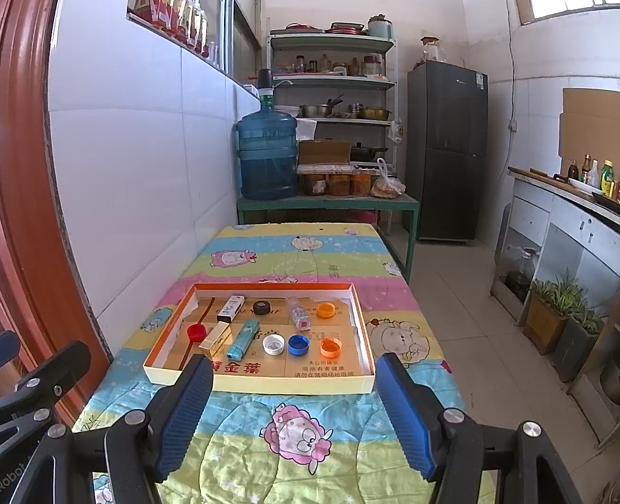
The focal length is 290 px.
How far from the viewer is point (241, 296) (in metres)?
0.527

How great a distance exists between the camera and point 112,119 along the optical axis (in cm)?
36.0

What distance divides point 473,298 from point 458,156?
114.9 cm

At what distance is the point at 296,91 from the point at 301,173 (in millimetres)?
1422

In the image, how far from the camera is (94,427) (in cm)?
23.9

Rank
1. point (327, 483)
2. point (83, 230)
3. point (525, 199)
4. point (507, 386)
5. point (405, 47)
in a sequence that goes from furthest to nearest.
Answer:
point (405, 47)
point (525, 199)
point (507, 386)
point (83, 230)
point (327, 483)

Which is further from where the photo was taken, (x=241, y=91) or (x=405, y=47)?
(x=405, y=47)

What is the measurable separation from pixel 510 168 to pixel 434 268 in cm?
86.6

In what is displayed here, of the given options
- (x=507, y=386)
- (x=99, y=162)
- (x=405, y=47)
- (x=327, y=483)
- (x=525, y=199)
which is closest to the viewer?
(x=327, y=483)

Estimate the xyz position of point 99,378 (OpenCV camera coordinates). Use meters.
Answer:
(-0.311, 0.179, 0.316)

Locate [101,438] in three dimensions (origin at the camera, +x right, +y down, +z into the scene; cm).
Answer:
(-6.6, 5.7, 5.9)

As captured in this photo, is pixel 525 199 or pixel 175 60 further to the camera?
pixel 525 199

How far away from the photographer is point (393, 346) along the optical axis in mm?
411

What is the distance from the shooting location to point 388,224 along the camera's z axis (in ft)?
7.890

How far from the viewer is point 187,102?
0.655 metres

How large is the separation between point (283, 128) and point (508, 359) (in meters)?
1.415

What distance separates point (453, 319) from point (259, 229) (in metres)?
1.053

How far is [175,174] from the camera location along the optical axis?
61.8 centimetres

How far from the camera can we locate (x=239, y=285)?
1.712ft

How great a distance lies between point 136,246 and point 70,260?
0.566 feet

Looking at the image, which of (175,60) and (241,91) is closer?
(175,60)

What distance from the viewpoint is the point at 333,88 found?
223.6cm

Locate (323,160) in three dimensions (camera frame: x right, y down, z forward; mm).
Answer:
(65, -432, 1328)
